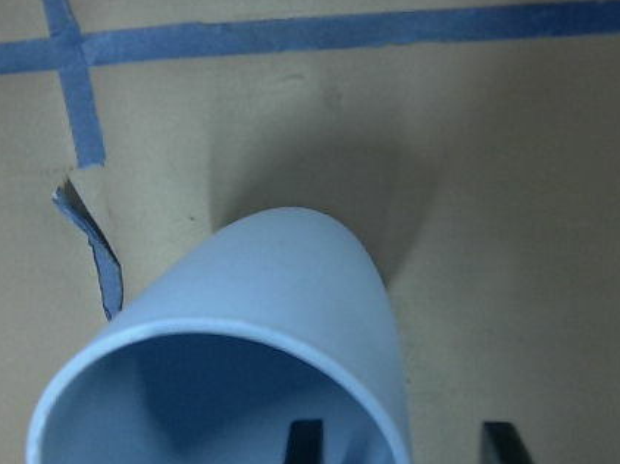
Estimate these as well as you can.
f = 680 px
What's the depth of the surface at [557, 294] in this frame, in cm? Number only.
22.3
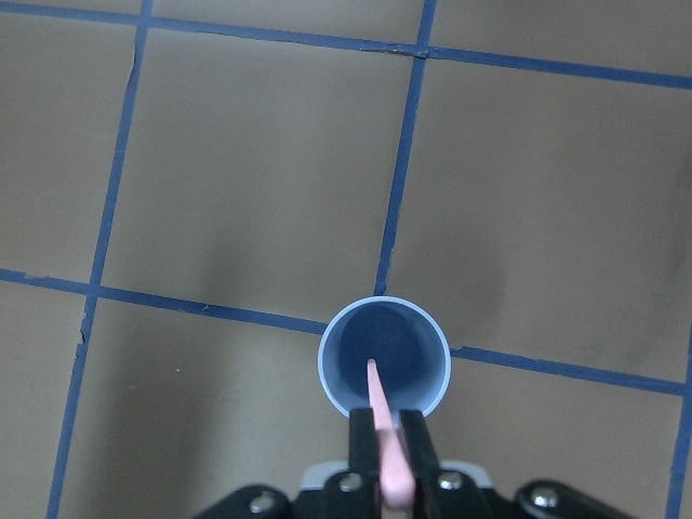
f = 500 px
What's the depth of the surface at [155, 208] in this frame, in cm? Number only.
42.3
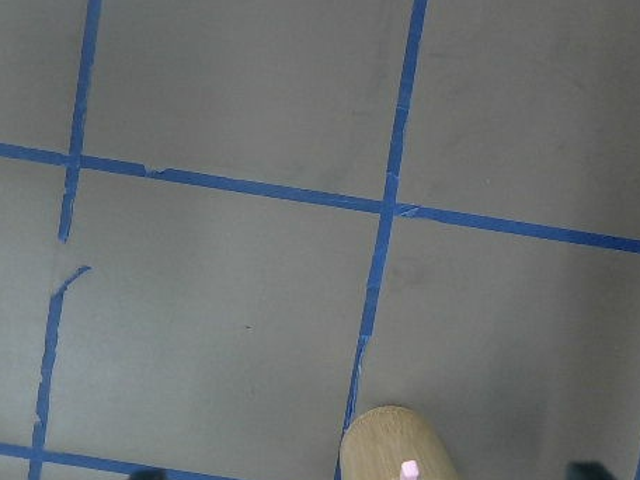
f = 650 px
What's the depth of the surface at [465, 211] in this frame, in cm? Number only.
49.8
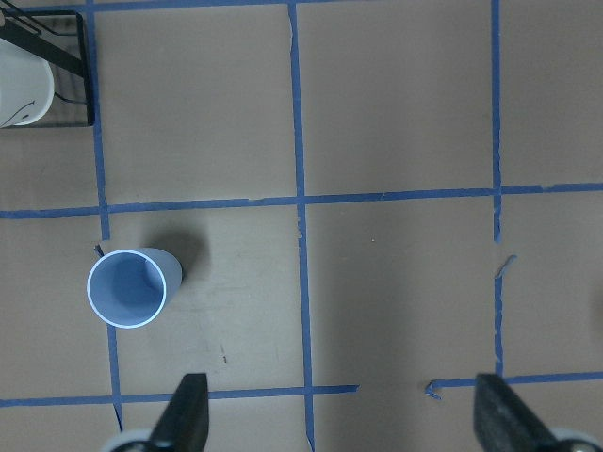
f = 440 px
What's the depth of the surface at [132, 320] in this frame, in cm? Number only.
44.5
